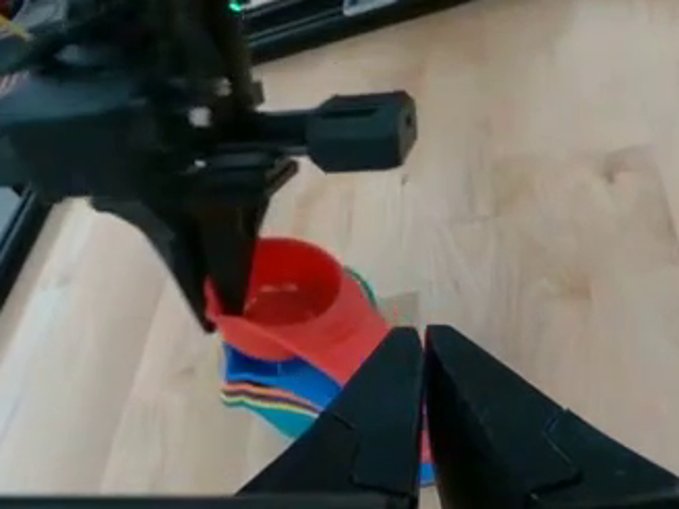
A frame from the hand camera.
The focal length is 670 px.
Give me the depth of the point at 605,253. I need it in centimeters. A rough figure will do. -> About 36 cm
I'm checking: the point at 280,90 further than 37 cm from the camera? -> Yep
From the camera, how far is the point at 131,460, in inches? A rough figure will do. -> About 16 in
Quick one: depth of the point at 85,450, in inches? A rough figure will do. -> About 16 in
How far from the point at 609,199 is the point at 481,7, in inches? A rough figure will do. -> About 10 in
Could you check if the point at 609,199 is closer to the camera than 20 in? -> Yep
